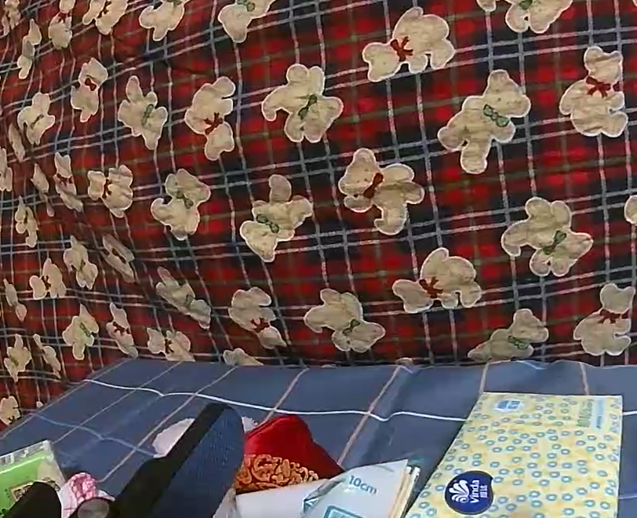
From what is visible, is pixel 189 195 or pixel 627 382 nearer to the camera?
pixel 627 382

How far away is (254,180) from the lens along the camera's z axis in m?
0.446

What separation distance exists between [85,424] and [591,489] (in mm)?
432

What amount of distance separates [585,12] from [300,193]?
0.959 feet

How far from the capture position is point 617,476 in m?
0.174

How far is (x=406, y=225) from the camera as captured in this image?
40.8 centimetres

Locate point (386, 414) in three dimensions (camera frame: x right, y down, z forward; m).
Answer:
(0.051, 0.125, 0.373)

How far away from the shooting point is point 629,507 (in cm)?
20.6

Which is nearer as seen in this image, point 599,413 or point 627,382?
point 599,413

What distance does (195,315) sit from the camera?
53.7cm

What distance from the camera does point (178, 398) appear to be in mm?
458

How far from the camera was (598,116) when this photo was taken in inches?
12.92

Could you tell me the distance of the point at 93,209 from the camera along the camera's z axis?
53.3cm

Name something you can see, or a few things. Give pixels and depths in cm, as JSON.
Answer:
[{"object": "tissue pack", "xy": [522, 482], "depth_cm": 18.8}]

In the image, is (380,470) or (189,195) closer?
(380,470)

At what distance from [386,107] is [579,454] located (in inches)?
11.79

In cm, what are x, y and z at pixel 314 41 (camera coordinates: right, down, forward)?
(-1.1, -18.9, 39.4)

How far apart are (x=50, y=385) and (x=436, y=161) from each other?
695 millimetres
